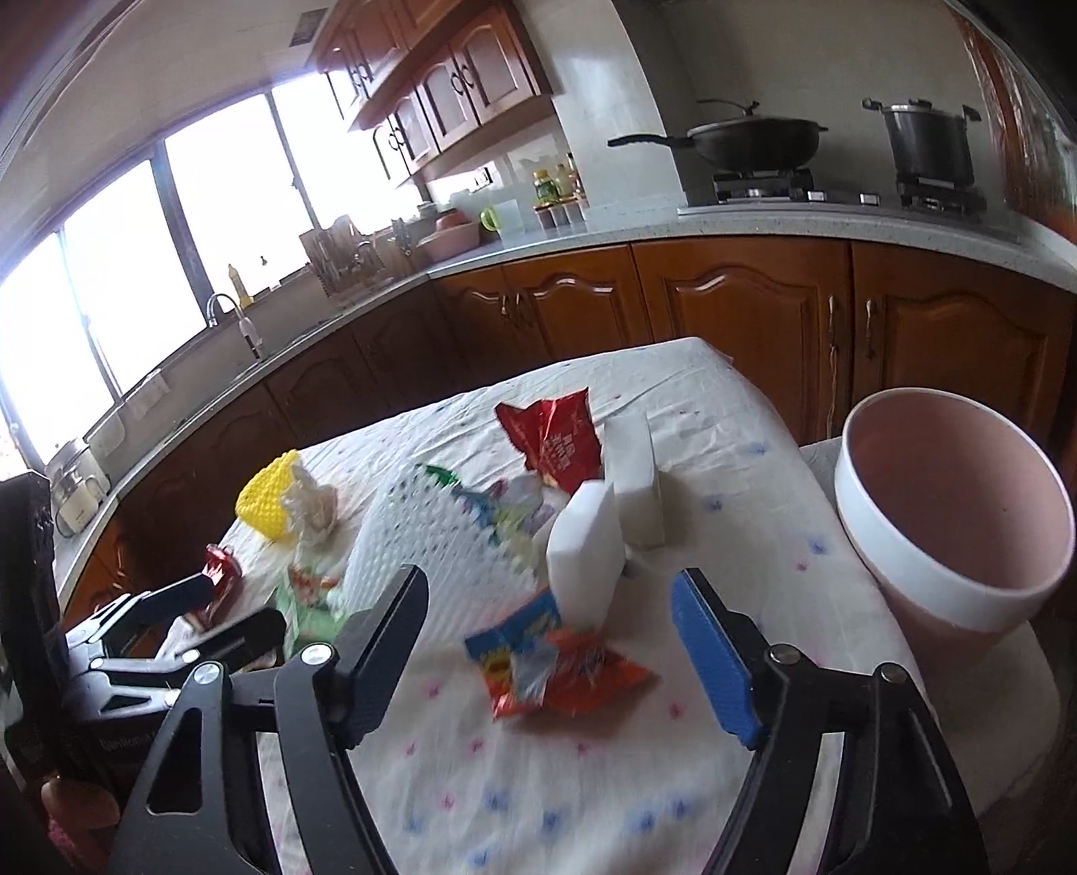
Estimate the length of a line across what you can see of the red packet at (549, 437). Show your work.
True size ≈ 6.7 cm
Edge pixels: (541, 400), (561, 489)
Size in the image = √((561 − 541)² + (489 − 400)²) = 91 px
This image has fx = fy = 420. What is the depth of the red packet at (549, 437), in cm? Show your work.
Distance = focal length × true size / size in the image = 420 × 6.7 / 91 = 30.9 cm
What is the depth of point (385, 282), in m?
1.615
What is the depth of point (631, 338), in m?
0.947
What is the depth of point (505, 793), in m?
0.146
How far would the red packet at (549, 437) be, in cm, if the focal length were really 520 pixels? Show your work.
Distance = focal length × true size / size in the image = 520 × 6.7 / 91 = 38.3 cm
